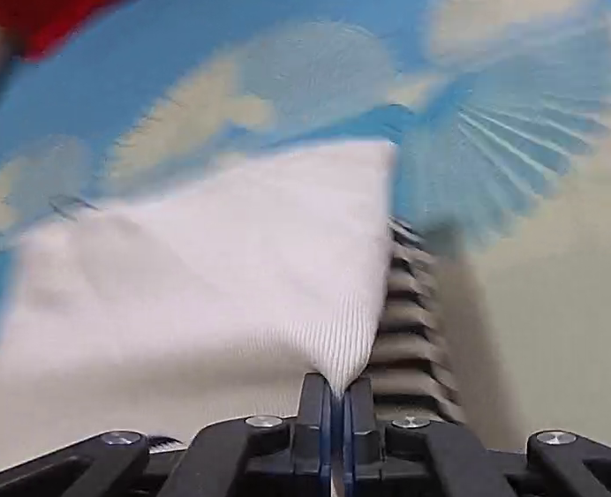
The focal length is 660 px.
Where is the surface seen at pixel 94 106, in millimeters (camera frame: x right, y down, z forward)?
(-233, -155, 692)

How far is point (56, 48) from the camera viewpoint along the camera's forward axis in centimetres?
91.0

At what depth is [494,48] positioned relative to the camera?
0.409 meters

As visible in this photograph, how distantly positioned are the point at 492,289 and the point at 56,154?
52.6cm

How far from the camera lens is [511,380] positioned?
0.274 metres

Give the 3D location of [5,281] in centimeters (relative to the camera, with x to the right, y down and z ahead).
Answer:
(-27.8, 3.0, 56.8)

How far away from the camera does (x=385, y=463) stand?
9.9 cm

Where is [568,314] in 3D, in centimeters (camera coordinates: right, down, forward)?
(11.6, 3.0, 27.7)

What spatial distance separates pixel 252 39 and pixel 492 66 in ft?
0.867

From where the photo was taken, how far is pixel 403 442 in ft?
0.335

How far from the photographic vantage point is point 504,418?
0.265m

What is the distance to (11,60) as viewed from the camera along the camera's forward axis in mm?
954

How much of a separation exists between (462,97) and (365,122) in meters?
0.068

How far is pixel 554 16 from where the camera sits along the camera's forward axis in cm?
40.0

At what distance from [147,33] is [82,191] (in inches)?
10.14

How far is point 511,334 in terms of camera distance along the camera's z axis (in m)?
0.287

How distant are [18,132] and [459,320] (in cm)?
67.4

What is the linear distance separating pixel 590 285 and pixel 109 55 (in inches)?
26.05
